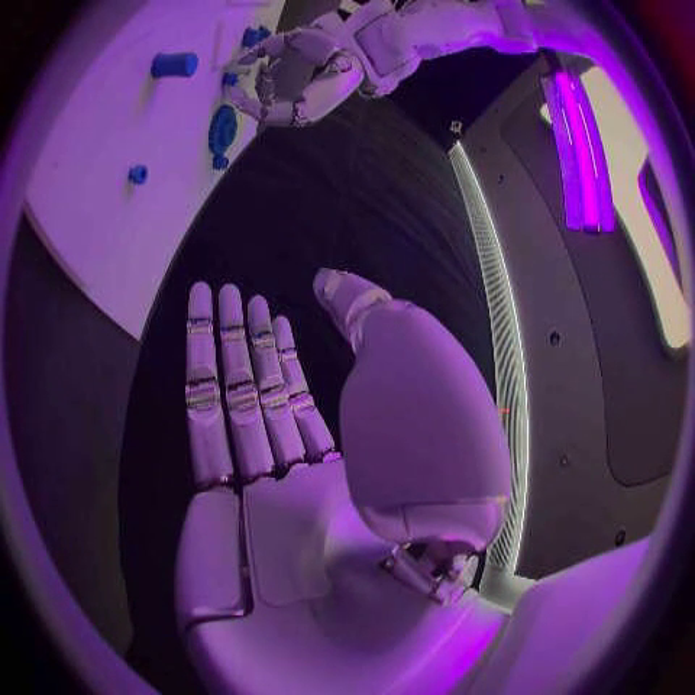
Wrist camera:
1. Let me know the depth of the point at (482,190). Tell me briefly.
That's 60.3 inches.
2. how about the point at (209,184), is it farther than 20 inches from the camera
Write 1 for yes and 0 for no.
0
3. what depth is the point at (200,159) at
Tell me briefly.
6.6 inches.
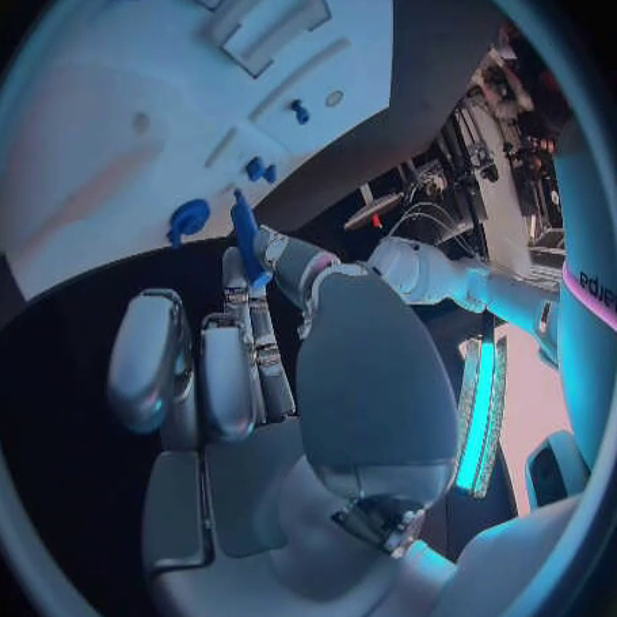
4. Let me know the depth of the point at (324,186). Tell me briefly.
That's 17.3 inches.
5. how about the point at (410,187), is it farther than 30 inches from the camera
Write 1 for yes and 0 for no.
1
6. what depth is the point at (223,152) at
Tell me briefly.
6.2 inches.
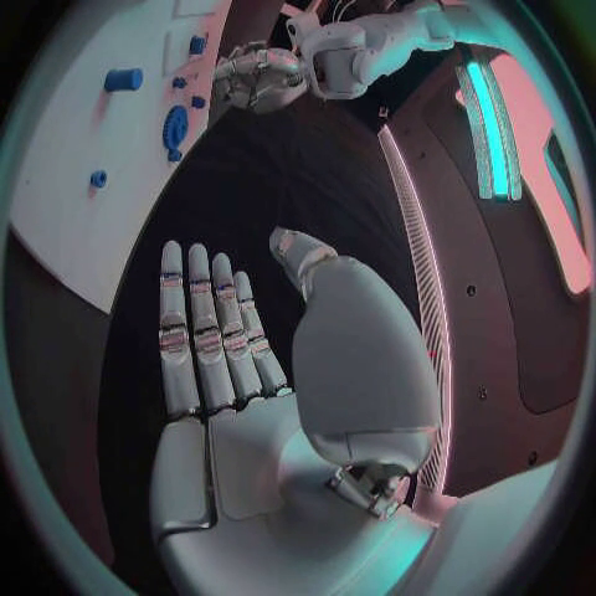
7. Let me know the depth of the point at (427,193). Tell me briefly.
That's 54.2 inches.
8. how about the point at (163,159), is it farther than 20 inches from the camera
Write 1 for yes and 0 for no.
0
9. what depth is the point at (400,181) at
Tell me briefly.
67.2 inches.
